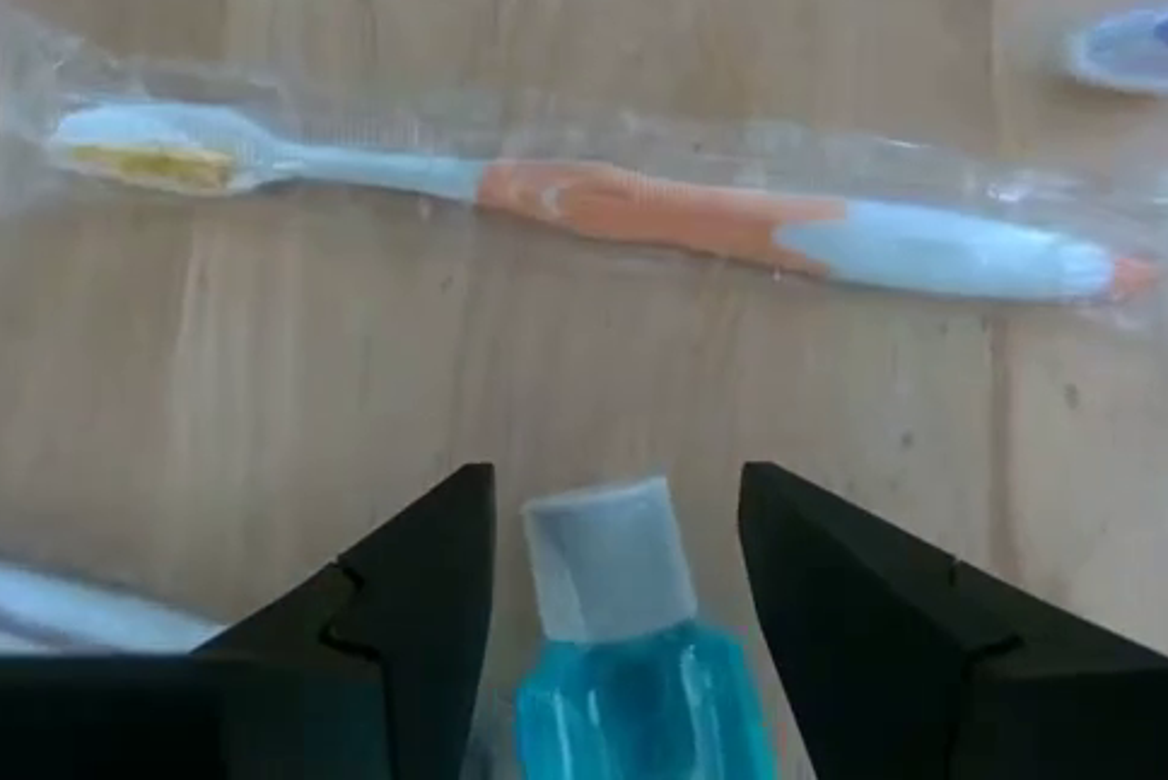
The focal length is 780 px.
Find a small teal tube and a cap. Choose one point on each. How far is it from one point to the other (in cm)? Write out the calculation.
Small teal tube: pixel (621, 684), depth ≈ 10.2 cm
Cap: pixel (602, 561), depth ≈ 10.7 cm
Difference in the image plane ≈ 1.5 cm
Depth difference = 10.7 − 10.2 = 0.5 cm
Straight-line distance = √(difference in the image plane² + depth difference²) = √(1.5² + 0.5²) = 1.6 cm
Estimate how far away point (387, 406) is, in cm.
12.5
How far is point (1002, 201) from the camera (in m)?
0.136
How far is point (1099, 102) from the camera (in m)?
0.141
